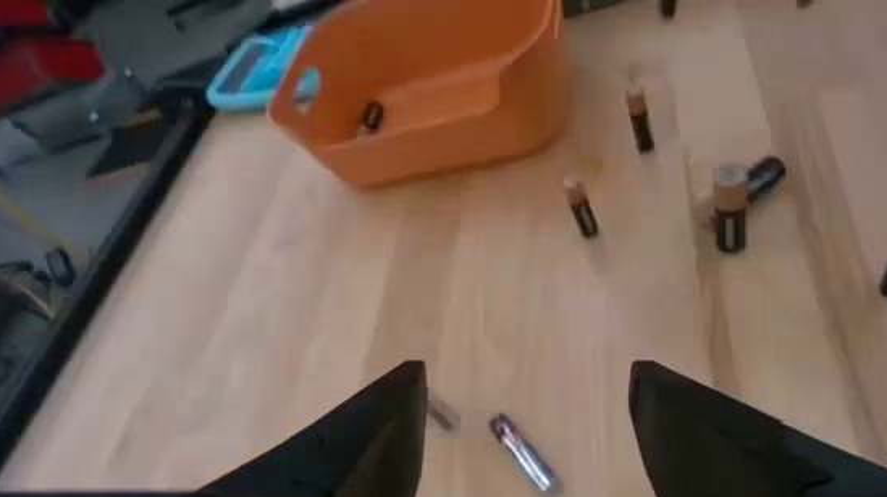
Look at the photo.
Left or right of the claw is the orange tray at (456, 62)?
Left, I think.
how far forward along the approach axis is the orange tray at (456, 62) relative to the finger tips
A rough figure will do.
37 centimetres more.
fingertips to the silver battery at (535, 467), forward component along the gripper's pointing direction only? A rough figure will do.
10 centimetres ahead.
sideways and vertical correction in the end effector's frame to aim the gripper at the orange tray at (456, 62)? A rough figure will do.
Go 4 centimetres left and 9 centimetres up.
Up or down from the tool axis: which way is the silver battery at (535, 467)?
It's down.
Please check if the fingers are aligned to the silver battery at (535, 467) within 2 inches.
No.
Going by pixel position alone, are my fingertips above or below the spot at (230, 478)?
In the picture, the fingertips are above the spot at (230, 478).
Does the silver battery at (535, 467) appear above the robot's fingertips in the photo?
No.
